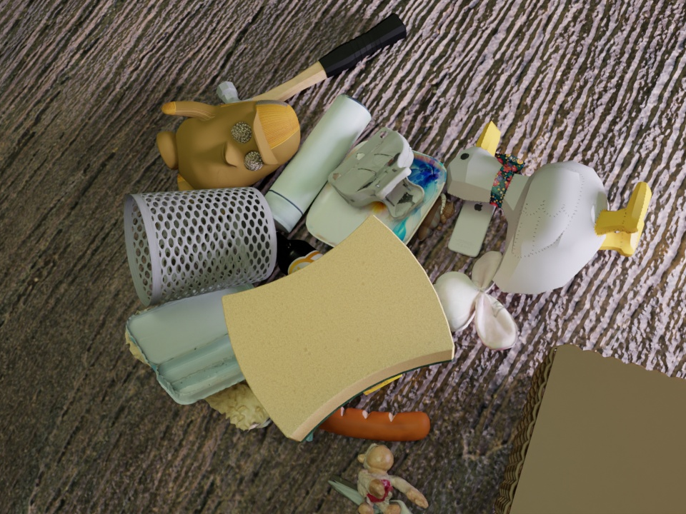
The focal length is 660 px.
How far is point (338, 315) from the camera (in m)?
0.778
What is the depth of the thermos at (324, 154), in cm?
102.2
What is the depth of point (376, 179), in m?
0.917
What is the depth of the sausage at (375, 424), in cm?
89.5
